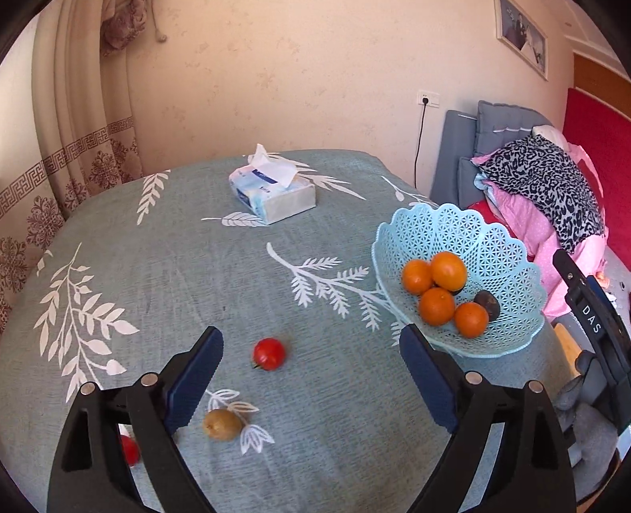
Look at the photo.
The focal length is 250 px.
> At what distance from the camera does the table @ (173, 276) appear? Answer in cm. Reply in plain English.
Around 26.9 cm.
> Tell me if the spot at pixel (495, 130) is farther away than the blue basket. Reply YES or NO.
YES.
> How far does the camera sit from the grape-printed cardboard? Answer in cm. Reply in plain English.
The camera can't see the grape-printed cardboard from here.
